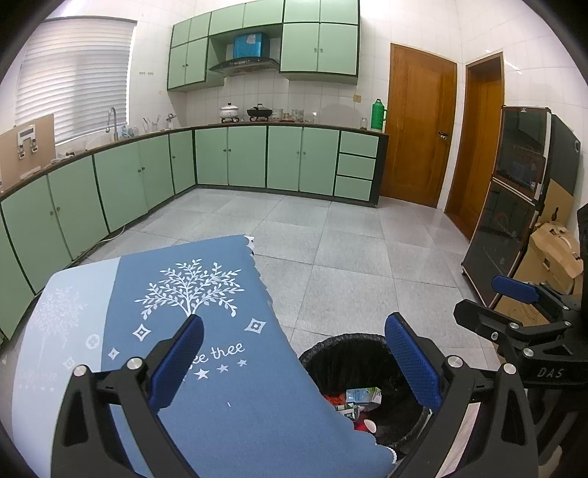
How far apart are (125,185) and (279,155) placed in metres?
1.507

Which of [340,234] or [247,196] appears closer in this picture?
[340,234]

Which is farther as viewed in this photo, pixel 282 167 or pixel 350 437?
pixel 282 167

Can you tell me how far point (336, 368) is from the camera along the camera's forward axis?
56.1cm

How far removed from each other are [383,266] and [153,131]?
2.817m

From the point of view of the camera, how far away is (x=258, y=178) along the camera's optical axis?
2313 mm

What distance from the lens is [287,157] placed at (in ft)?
6.957

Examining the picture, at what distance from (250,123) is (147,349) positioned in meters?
2.288

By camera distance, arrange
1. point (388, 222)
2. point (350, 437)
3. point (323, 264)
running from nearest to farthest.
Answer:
point (350, 437) → point (323, 264) → point (388, 222)

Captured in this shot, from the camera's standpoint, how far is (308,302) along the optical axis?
106.4 cm

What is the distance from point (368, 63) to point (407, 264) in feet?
7.476

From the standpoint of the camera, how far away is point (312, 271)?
1.261 m

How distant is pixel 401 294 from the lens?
1.116 meters

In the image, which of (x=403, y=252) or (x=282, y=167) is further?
(x=282, y=167)

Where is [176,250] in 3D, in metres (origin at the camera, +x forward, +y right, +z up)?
(0.475, -0.274, -0.001)

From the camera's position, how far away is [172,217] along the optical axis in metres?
1.794

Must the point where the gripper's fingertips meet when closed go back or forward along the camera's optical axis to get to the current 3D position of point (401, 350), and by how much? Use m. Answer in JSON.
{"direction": "back", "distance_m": 0.042}

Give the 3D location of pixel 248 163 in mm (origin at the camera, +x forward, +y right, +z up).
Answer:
(2244, -482, 927)

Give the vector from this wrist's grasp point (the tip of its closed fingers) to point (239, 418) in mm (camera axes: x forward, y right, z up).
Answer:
(68, -62, -156)

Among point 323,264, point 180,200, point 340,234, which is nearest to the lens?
point 323,264

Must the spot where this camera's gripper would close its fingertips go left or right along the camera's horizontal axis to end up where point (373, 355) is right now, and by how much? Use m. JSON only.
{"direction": "right", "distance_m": 0.217}

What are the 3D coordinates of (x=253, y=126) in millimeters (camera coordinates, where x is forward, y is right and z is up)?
(2021, -415, 1258)

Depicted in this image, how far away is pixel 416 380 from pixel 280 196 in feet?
7.593

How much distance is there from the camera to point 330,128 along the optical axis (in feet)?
6.151

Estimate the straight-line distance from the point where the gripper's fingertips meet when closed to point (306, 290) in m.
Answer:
1.015

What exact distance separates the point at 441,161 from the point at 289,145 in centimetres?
187.2

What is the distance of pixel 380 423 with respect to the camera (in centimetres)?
48.3
